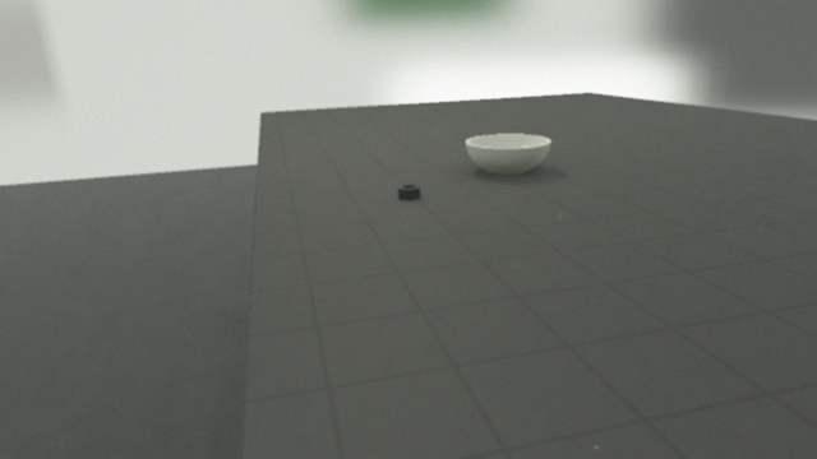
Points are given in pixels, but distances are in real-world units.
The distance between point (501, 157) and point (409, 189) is 11.1cm.
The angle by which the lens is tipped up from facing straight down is 71 deg.
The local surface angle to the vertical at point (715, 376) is 90 deg.
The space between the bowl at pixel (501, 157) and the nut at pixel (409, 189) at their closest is 8.7cm.
